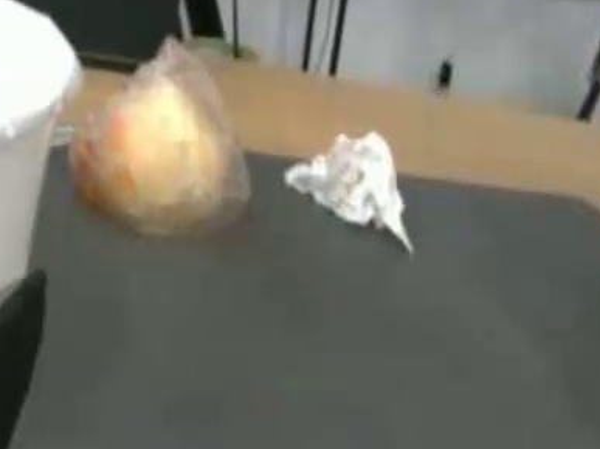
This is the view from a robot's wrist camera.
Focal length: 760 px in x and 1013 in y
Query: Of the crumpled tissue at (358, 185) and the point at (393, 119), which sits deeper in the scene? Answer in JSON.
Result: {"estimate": "point at (393, 119)"}
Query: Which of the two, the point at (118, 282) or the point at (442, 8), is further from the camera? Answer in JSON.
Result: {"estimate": "point at (442, 8)"}
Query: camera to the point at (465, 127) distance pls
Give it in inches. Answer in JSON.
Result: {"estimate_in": 31.0}
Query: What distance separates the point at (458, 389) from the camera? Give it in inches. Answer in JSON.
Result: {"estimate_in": 14.1}
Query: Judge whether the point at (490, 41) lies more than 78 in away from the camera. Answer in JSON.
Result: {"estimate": true}
